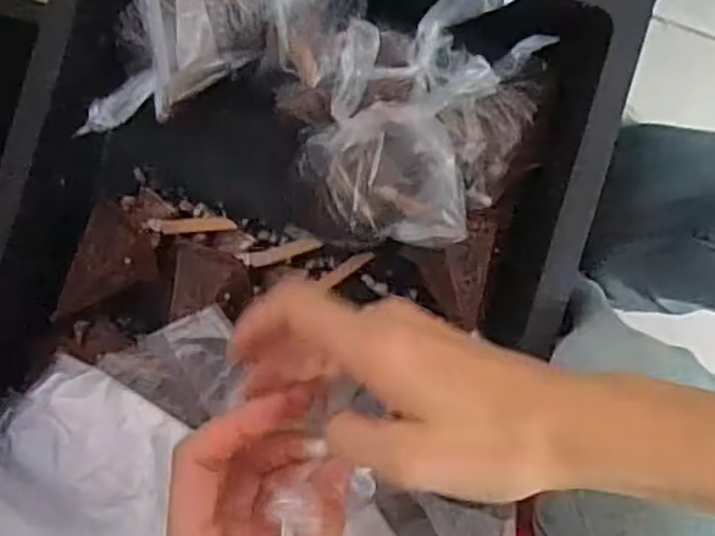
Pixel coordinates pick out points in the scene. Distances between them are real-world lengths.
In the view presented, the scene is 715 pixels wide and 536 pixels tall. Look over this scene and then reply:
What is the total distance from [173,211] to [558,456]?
0.275m

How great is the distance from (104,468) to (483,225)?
0.257m

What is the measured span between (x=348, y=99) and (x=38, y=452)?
10.42 inches

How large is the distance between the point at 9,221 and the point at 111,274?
6.4cm

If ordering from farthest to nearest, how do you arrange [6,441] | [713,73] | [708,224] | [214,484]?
1. [713,73]
2. [708,224]
3. [6,441]
4. [214,484]

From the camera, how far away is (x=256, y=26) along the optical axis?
37.3 centimetres

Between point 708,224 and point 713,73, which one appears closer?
point 708,224

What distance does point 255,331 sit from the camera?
282 millimetres

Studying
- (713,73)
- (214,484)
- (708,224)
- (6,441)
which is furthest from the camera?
(713,73)

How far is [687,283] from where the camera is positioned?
1.923ft

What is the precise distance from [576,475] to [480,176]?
0.206m

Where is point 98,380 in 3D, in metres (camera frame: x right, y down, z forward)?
(-0.150, 0.064, 0.402)

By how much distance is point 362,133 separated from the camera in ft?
1.300

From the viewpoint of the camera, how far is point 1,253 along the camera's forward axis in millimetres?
376

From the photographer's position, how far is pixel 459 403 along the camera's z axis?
0.810ft

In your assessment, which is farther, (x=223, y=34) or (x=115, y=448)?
(x=115, y=448)

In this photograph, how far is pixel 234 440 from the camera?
0.903 ft

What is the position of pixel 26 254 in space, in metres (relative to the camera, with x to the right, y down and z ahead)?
(-0.189, -0.008, 0.388)

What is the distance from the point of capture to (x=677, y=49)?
80.8cm

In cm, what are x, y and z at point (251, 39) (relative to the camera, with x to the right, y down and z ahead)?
(-5.8, -12.5, 37.4)

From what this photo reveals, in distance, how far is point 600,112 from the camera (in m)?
0.375

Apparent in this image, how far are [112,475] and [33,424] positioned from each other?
0.054 m

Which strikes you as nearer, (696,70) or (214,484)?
(214,484)
